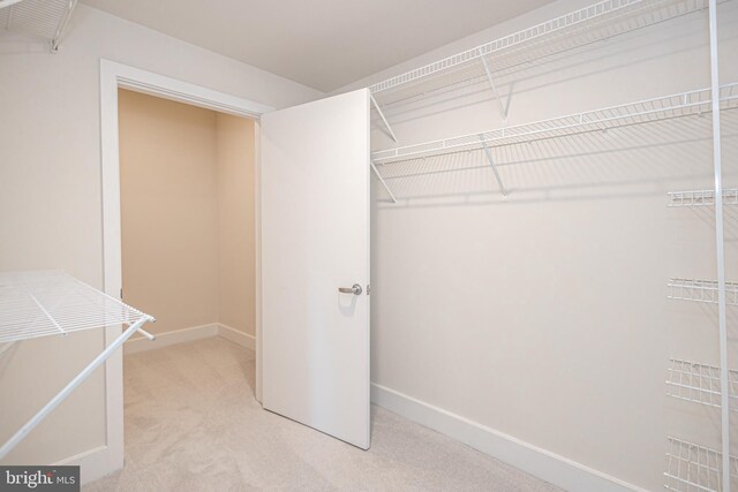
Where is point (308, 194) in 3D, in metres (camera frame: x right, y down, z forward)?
(-0.37, -0.32, 2.21)

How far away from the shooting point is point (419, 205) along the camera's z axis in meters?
2.32

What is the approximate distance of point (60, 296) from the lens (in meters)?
1.23

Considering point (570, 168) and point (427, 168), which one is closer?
point (570, 168)

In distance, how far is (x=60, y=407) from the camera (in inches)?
66.9

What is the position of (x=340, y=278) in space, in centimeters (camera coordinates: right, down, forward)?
(-17, 19, 209)

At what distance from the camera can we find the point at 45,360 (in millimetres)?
1667

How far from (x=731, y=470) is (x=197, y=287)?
4207mm

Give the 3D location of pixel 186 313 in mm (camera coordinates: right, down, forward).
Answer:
(-1975, 735, 3855)

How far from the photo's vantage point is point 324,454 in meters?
1.98

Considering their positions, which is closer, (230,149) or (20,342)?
(20,342)

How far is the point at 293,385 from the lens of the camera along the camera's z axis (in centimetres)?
232

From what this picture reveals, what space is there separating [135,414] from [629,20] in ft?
11.4

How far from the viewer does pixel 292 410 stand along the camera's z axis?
2.33 m

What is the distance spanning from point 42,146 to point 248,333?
2.48 m

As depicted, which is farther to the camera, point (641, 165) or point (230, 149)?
point (230, 149)

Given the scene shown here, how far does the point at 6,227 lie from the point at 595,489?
2.90 metres

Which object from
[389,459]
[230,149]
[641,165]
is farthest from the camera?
[230,149]

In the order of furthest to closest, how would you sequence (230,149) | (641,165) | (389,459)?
1. (230,149)
2. (389,459)
3. (641,165)

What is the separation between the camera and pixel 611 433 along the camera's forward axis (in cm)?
160

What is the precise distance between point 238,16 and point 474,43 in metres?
1.27

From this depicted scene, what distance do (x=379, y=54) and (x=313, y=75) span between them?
555mm

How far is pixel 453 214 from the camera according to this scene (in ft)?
7.02
